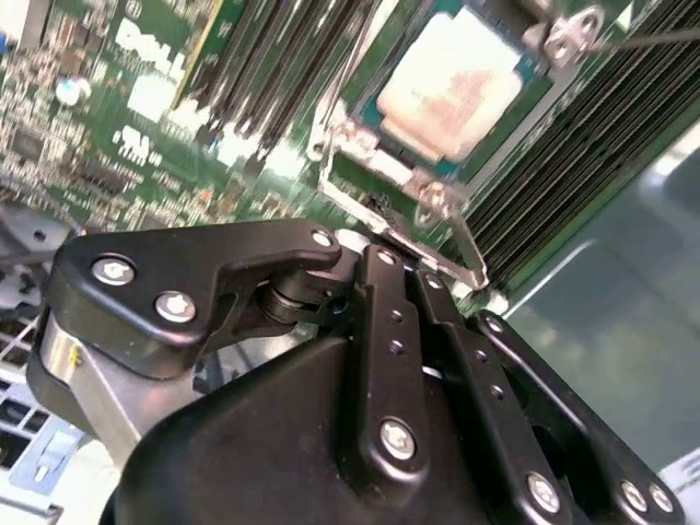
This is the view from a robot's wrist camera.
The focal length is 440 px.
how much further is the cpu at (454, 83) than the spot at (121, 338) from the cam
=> 0.092 meters
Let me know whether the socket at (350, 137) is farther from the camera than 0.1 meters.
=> Yes
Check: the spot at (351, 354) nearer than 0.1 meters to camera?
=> Yes
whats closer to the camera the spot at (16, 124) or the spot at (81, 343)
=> The spot at (81, 343)
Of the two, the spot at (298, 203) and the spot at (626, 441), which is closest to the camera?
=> The spot at (626, 441)
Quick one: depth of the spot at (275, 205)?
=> 0.194 meters
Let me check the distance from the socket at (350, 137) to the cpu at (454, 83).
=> 0.044 meters
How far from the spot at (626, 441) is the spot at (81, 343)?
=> 0.155 meters
